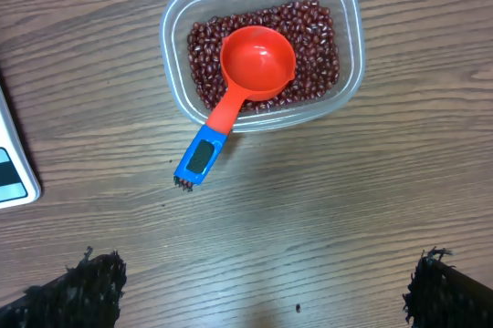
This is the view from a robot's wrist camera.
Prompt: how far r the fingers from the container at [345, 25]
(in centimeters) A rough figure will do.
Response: I estimate 22 centimeters.

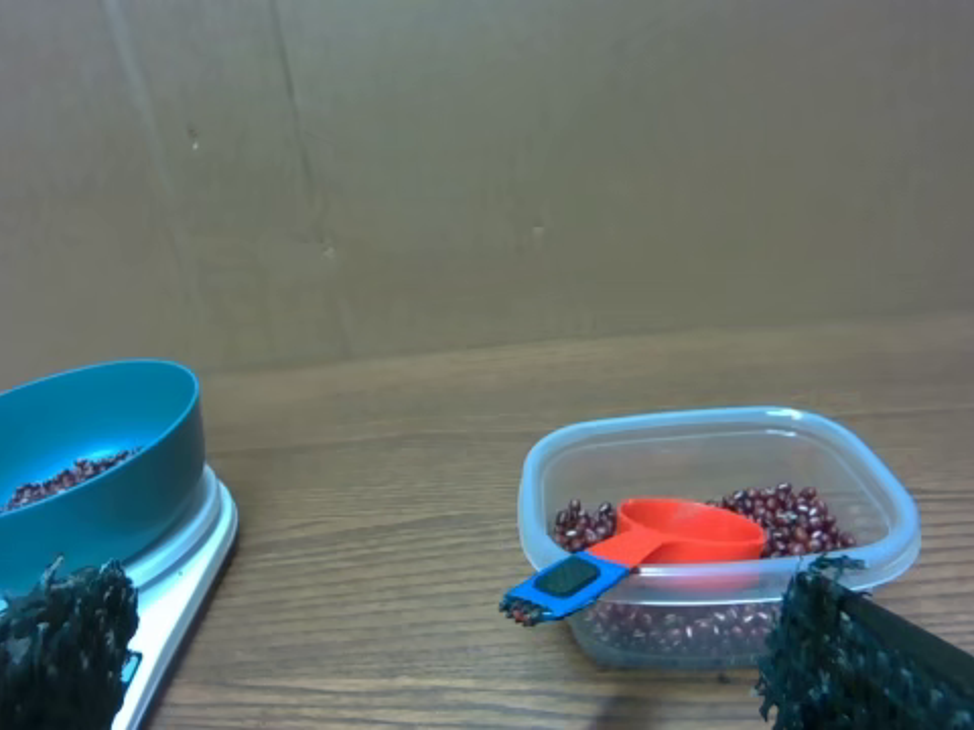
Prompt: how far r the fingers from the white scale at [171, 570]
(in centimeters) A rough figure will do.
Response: I estimate 32 centimeters.

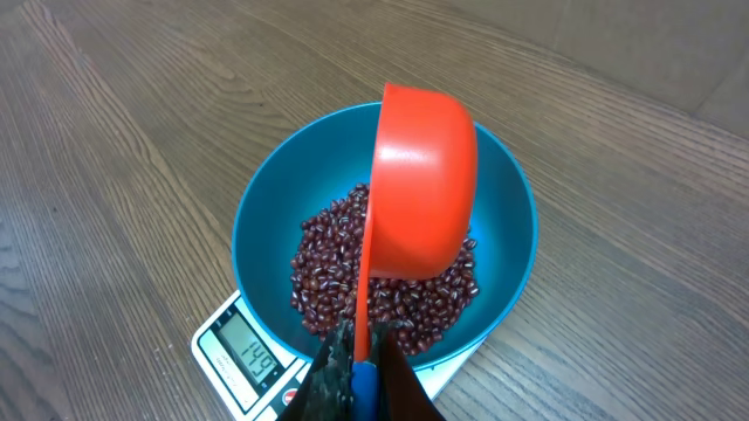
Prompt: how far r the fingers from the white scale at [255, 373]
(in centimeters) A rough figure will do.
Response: I estimate 20 centimeters.

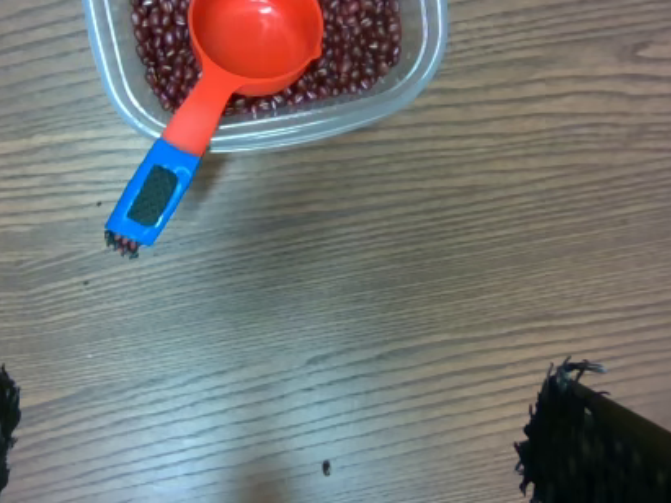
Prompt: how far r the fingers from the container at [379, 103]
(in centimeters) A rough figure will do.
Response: I estimate 18 centimeters.

